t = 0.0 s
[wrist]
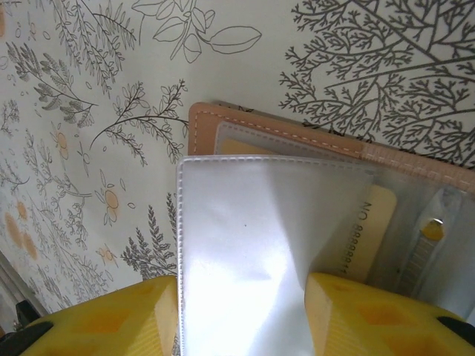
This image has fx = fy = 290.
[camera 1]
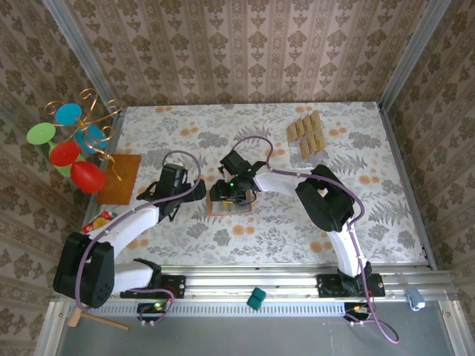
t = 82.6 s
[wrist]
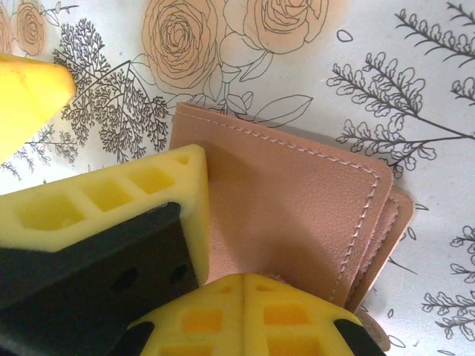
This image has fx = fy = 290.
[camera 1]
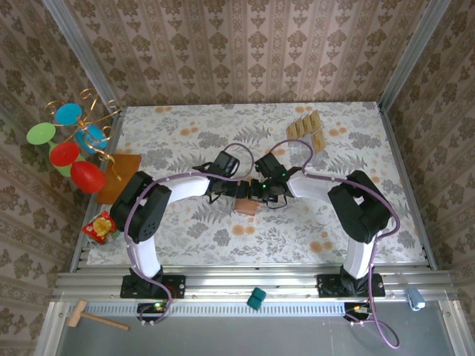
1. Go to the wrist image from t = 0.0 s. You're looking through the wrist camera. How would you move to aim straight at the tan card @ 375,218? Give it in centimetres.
Go 3.7 centimetres to the right and 2.7 centimetres up.
